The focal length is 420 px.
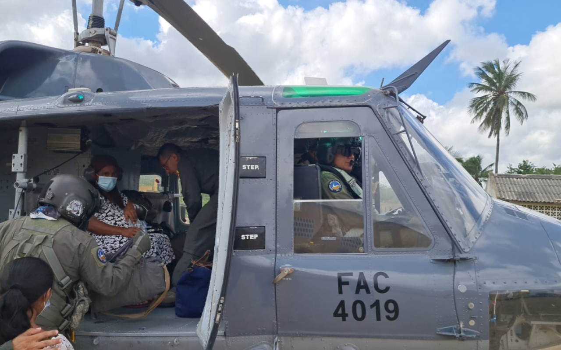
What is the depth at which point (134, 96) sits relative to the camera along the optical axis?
316 centimetres

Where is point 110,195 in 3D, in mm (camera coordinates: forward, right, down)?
(4176, -1703, 209)

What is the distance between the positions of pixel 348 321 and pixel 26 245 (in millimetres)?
2161

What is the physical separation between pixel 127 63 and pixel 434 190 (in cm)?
360

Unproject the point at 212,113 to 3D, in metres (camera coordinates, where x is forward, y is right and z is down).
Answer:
(3.24, -0.53, -0.48)

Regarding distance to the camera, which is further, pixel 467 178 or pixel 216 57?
pixel 216 57

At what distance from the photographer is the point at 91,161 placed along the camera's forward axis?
14.4ft

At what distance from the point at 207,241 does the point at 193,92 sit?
132 centimetres

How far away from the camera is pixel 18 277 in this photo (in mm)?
2123

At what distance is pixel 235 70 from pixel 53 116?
246 cm

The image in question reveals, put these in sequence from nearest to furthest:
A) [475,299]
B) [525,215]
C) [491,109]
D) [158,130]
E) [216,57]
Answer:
1. [475,299]
2. [525,215]
3. [158,130]
4. [216,57]
5. [491,109]

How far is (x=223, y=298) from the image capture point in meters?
2.38

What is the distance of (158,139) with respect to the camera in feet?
14.0

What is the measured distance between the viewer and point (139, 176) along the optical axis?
5.23 meters

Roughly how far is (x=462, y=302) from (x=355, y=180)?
1065 millimetres

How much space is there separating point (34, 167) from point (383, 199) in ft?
11.8

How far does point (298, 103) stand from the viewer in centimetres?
287

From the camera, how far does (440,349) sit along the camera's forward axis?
8.18 ft

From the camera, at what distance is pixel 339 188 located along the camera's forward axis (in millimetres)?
2859

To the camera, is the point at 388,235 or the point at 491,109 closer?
the point at 388,235

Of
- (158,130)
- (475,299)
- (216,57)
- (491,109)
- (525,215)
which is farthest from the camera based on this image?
(491,109)

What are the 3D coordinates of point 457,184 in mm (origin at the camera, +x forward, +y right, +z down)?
(2865, 1217, 65)

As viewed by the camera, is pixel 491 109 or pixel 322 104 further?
pixel 491 109
